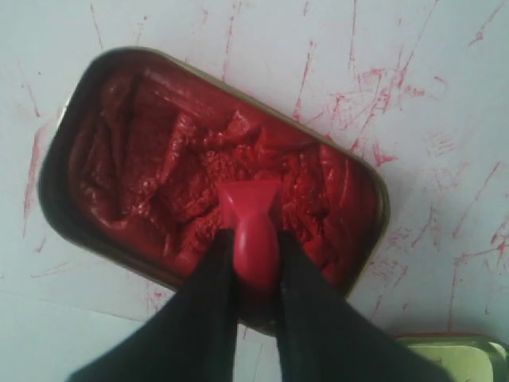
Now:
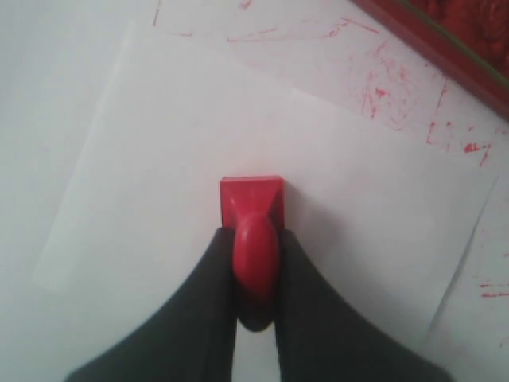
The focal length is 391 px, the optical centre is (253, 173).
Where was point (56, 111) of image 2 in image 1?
out of view
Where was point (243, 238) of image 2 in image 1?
moved
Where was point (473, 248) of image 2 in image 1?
out of view
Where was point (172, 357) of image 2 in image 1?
on the gripper
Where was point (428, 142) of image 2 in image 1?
hidden
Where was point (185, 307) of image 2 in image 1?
on the gripper
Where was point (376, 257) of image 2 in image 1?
out of view
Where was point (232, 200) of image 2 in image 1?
moved
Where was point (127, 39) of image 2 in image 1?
out of view
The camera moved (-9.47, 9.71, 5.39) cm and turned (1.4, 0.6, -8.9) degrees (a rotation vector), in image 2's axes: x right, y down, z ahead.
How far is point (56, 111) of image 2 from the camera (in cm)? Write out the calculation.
Same point in image 1: out of view, so can't triangulate
Estimated depth ≈ 13.5 cm
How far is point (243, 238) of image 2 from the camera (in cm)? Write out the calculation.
Same point in image 1: it moved, so can't triangulate
Estimated depth ≈ 9.6 cm
